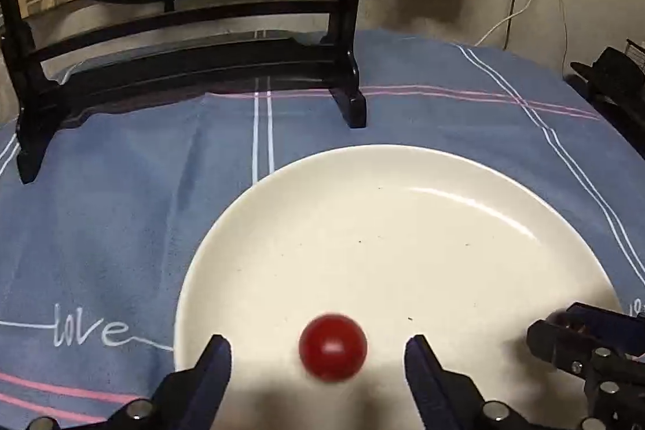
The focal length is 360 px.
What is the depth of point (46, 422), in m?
0.062
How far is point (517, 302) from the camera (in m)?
0.195
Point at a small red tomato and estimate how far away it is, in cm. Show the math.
Pixel: (332, 346)
Endpoints: (298, 348), (367, 348)
Size in pixels = 367 - 298 = 69 px
Physical size ≈ 3.0 cm
Distance = focal length · physical size / size in pixels = 360 · 3.0 / 69 = 15.7 cm
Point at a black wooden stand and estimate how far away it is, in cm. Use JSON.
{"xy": [178, 56], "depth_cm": 29.8}
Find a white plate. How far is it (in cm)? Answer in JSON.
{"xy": [432, 206], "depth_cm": 23.3}
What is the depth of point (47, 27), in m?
0.663
